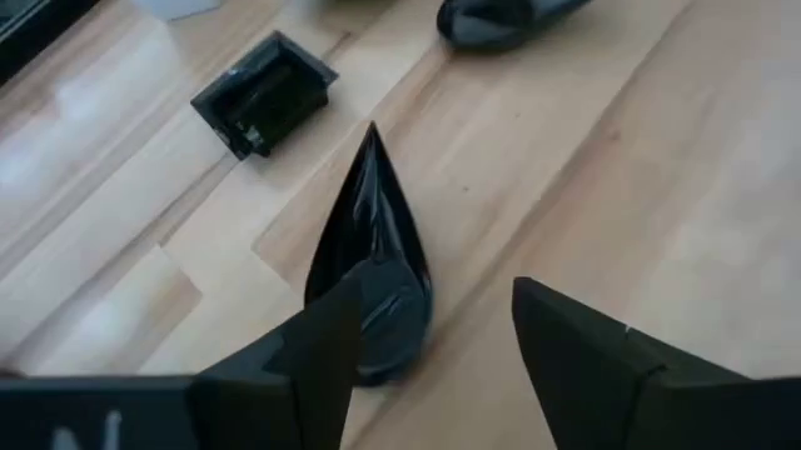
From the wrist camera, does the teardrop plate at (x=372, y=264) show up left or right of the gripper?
left
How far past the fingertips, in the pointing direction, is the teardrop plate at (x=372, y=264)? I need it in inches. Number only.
1.5
